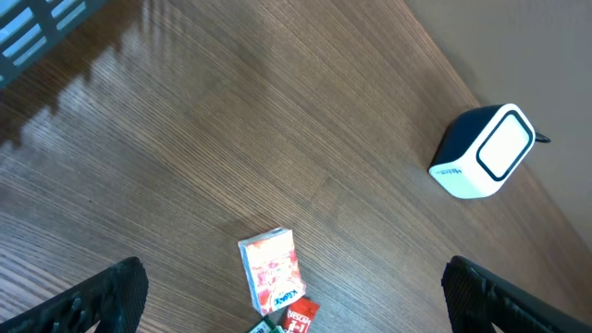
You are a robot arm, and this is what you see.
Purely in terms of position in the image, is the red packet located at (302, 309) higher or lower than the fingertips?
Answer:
lower
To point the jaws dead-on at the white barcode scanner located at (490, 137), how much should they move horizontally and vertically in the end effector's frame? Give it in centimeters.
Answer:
right by 25.4 / down by 6.5
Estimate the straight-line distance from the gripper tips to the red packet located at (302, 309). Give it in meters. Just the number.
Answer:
0.272
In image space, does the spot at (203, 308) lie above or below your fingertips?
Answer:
below
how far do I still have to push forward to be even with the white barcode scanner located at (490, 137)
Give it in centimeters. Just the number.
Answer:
29.9
